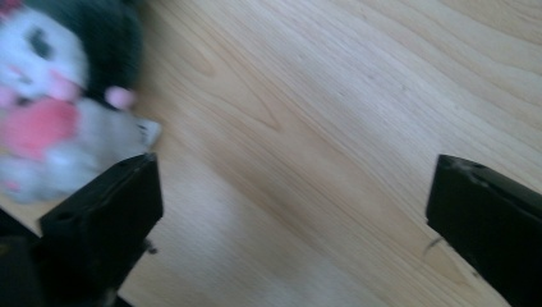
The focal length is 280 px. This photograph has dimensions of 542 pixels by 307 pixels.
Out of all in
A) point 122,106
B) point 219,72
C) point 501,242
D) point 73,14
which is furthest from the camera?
point 219,72

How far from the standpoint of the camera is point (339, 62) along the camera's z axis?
6.21 inches

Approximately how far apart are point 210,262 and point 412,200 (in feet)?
0.406

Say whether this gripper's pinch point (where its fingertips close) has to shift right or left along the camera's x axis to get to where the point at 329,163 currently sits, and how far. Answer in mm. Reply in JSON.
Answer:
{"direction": "right", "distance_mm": 25}

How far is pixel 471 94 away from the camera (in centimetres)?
16.0

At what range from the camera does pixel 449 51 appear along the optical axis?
15.8 cm

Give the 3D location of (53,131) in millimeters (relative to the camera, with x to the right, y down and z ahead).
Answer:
(-88, -9, 112)

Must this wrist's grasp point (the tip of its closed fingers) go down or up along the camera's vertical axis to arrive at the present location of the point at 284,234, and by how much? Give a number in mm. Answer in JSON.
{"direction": "down", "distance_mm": 39}

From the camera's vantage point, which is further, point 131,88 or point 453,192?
point 131,88

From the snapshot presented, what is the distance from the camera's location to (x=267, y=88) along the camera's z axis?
0.518ft

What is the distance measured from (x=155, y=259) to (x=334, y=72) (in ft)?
0.490

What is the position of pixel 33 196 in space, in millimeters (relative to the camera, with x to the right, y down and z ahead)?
(-99, 18, 116)

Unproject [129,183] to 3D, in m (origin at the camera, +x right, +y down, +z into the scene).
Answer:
(-0.037, 0.008, 0.072)

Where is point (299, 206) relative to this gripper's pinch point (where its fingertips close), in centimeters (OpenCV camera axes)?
(0.8, 2.2, 4.9)

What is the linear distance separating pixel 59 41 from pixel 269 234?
135 millimetres

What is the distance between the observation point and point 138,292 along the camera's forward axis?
0.162 m

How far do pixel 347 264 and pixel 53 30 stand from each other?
183 millimetres

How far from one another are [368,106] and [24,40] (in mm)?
163

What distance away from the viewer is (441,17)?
157 millimetres

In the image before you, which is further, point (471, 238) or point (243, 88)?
point (243, 88)

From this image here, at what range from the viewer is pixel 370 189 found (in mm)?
161

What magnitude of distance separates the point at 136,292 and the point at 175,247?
36 mm

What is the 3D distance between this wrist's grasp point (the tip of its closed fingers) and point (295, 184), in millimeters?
49

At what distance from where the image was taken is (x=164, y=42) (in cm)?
15.6

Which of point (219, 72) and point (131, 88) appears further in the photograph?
point (219, 72)

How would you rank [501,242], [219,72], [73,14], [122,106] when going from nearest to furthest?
1. [501,242]
2. [73,14]
3. [122,106]
4. [219,72]

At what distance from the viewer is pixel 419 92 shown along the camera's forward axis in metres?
0.159
